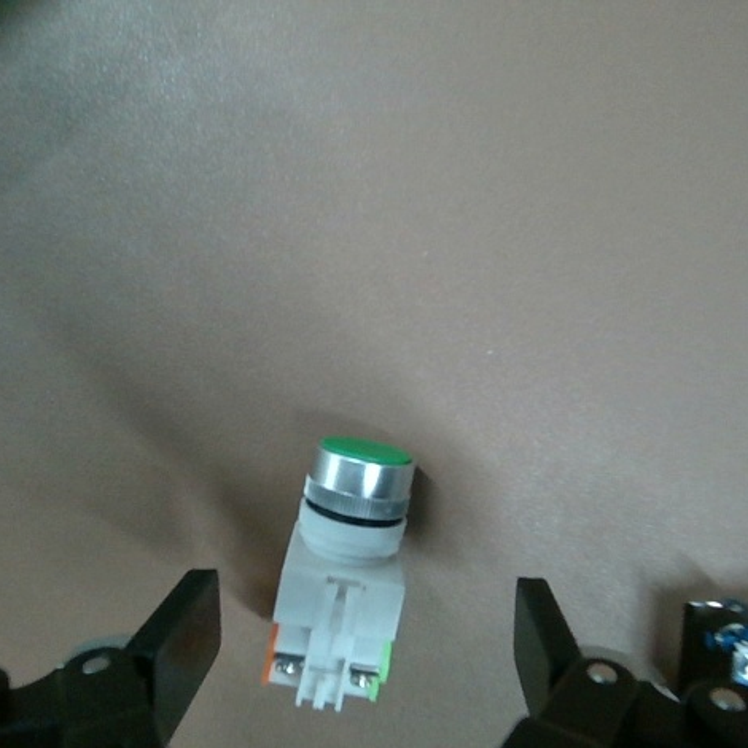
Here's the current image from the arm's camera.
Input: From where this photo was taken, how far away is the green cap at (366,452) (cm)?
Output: It's roughly 15.5 cm from the lens.
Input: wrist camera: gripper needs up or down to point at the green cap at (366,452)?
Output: Head up to aim at the green cap at (366,452).
